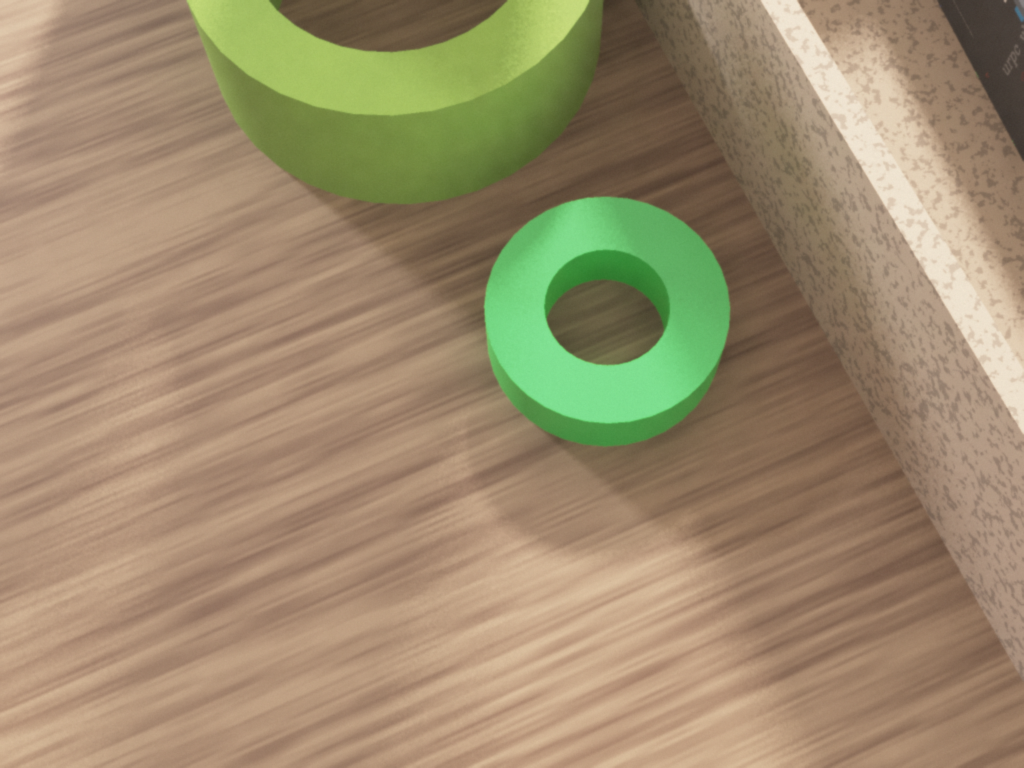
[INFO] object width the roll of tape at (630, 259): 6 centimeters
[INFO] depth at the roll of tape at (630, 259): 39 centimeters
